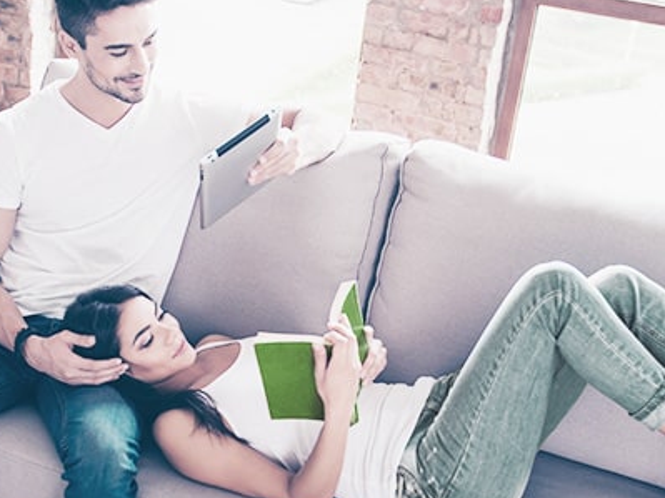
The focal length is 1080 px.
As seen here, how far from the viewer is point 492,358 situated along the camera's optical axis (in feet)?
5.87

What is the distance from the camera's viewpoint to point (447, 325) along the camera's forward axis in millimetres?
2081

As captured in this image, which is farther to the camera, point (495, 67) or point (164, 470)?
point (495, 67)

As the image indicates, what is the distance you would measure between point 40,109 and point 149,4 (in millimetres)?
294

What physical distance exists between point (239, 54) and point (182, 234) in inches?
100

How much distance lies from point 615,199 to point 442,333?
1.34ft

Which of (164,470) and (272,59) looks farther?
(272,59)

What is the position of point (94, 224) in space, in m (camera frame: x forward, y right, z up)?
(2.10, -0.47, 0.05)

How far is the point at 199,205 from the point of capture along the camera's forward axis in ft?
7.22

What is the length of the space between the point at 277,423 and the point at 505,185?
651 millimetres

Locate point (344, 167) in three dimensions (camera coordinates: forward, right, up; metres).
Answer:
(2.17, 0.02, 0.16)

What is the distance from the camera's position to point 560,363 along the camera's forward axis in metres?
1.85

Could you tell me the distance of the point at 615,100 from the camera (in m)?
4.07

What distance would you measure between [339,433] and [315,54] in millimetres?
2895

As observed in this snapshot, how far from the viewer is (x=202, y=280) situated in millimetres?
2211

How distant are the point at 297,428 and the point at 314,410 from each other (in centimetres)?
6

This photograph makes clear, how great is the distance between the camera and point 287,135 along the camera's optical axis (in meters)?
2.12

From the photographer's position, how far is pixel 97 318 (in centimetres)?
189

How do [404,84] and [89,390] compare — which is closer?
[89,390]

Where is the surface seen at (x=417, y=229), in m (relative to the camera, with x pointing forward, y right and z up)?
(2.11, 0.16, 0.04)

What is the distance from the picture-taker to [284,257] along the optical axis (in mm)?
2159
